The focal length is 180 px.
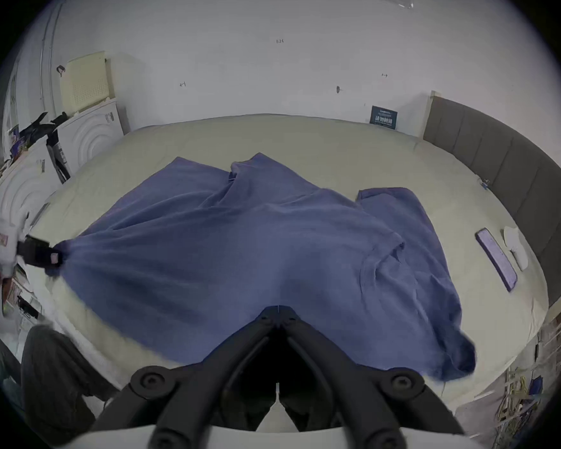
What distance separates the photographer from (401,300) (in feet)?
0.565

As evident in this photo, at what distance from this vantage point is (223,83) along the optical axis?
0.853 meters

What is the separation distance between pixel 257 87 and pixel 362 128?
636 millimetres

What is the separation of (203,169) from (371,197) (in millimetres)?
353

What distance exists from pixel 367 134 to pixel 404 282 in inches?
27.46

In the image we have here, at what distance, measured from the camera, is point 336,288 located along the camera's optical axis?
0.183 m

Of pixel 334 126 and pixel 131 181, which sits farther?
pixel 334 126

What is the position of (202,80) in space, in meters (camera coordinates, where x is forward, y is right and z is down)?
(0.833, -0.484, -0.907)

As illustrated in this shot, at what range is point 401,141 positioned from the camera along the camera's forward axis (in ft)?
2.134

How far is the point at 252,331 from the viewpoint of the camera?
7.6 cm

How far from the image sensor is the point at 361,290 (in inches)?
7.14

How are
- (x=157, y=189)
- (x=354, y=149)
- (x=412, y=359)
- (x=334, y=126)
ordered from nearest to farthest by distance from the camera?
(x=412, y=359) < (x=157, y=189) < (x=354, y=149) < (x=334, y=126)

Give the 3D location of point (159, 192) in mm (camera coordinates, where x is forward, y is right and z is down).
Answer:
(316, -249, -67)

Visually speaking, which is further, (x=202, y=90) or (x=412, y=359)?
(x=202, y=90)

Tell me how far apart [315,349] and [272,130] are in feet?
2.328

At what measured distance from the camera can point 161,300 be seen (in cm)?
16.9

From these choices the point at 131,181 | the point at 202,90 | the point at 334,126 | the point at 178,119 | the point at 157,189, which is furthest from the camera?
the point at 178,119

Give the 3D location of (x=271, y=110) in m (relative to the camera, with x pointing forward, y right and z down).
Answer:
(0.949, -0.052, -0.684)

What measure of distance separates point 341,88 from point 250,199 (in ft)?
3.257

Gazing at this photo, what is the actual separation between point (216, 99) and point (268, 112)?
0.352 m

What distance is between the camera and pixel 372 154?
1.574 ft

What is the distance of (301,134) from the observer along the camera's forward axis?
598 mm

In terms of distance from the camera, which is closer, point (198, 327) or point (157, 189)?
point (198, 327)
